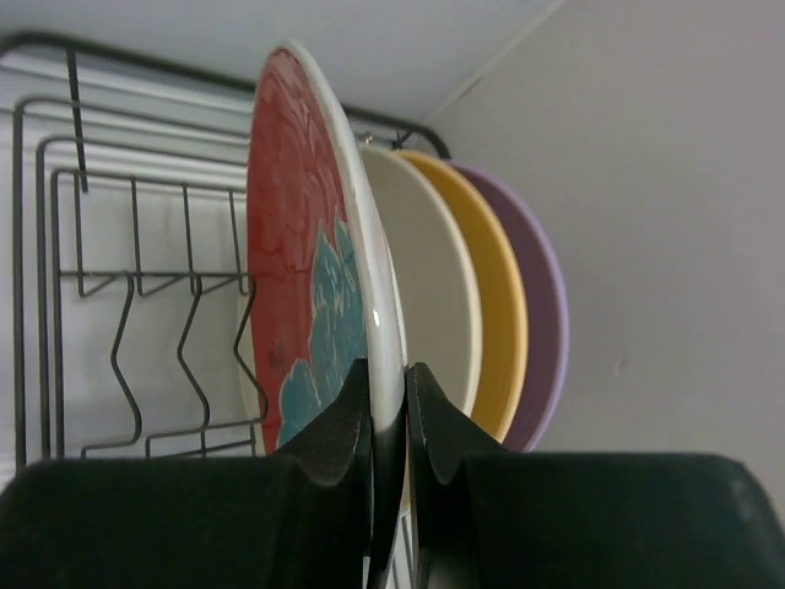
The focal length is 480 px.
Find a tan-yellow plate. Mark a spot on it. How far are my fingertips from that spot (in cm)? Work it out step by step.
Where the fingertips would meet: pixel (392, 370), depth ≈ 14.9 cm
Tan-yellow plate: pixel (503, 300), depth ≈ 20.8 cm
Ahead = object depth - fingertip depth = 20.8 - 14.9 = 5.9 cm
Right of the fingertips ≈ 4.7 cm
Down from the fingertips ≈ -2.2 cm
Straight-line distance = sqrt(ahead^2 + right^2 + down^2) = sqrt(5.9^2 + 4.7^2 + (-2.2)^2) = 7.9 cm
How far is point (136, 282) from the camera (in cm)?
30.1
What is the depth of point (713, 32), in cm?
28.9
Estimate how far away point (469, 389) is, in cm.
18.5
